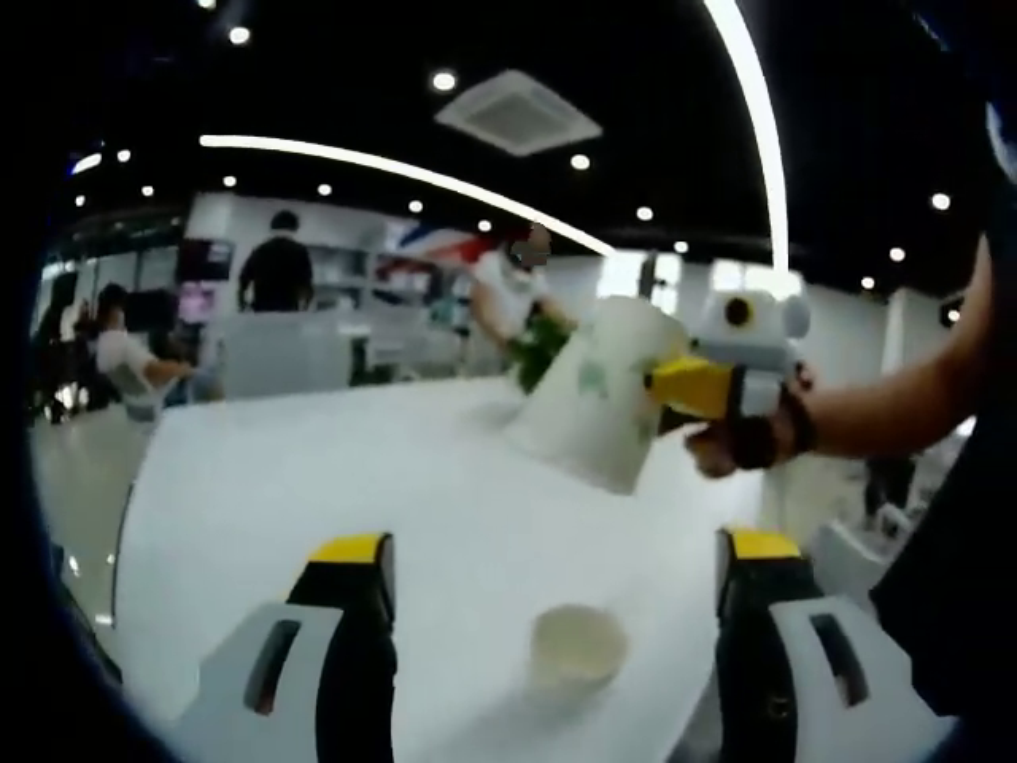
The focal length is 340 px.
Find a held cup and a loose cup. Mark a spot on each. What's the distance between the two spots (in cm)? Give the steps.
Held cup: at (591, 406), depth ≈ 14.0 cm
Loose cup: at (576, 649), depth ≈ 18.1 cm
Offset in the image plane ≈ 17.0 cm
Depth offset = 18.1 − 14.0 = 4.1 cm
Straight-line distance = √(offset in the image plane² + depth offset²) = √(17.0² + 4.1²) = 17.5 cm
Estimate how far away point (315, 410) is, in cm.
78.7
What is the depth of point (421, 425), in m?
0.834
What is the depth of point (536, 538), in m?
0.468
